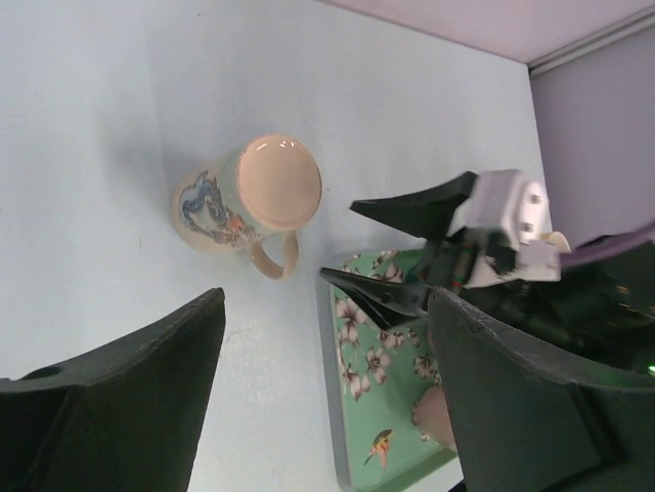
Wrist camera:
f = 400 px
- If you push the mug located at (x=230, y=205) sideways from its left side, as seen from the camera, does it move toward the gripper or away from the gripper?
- toward the gripper
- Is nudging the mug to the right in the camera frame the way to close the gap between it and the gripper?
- yes
